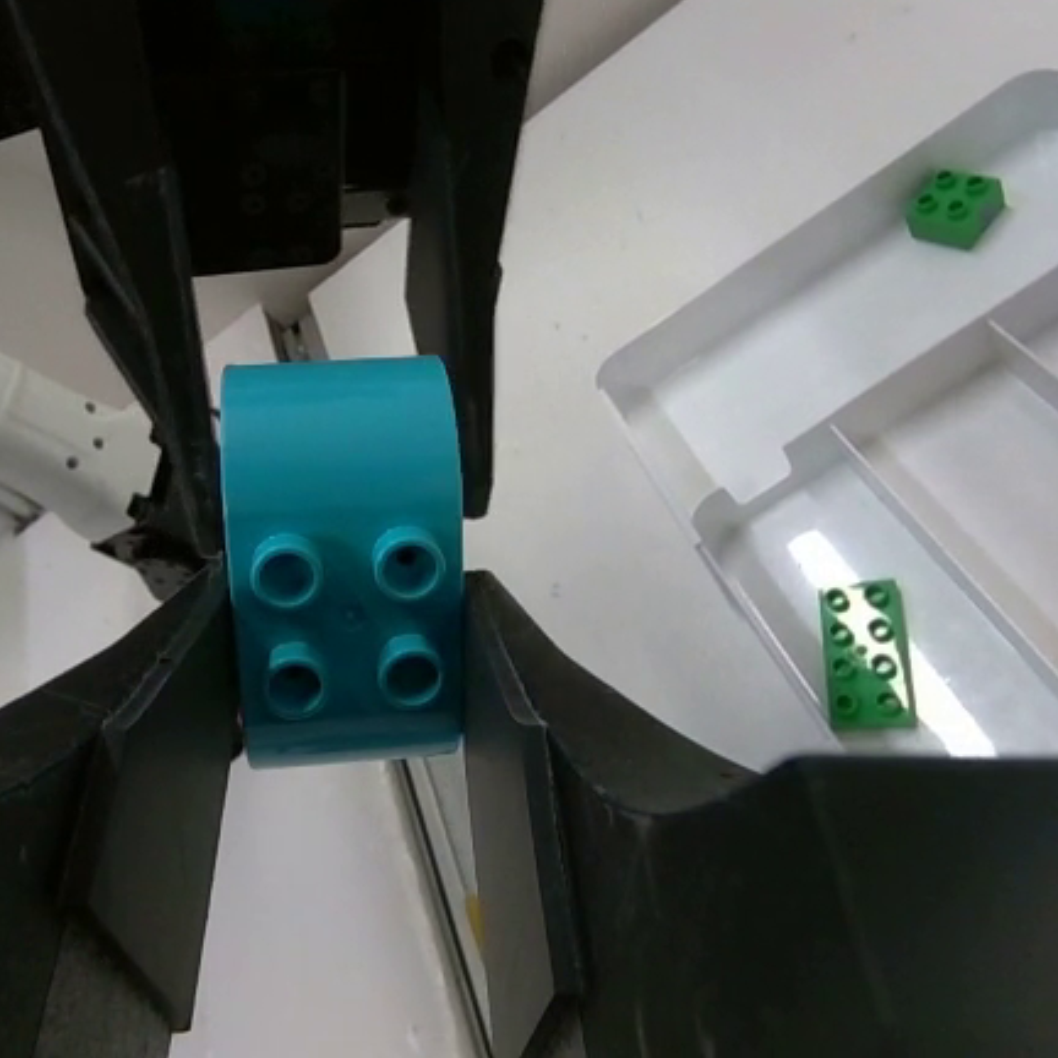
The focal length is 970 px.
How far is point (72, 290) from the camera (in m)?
0.790
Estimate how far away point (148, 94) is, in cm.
16.1
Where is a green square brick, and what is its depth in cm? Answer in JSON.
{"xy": [958, 204], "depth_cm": 48.0}
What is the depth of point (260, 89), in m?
0.188
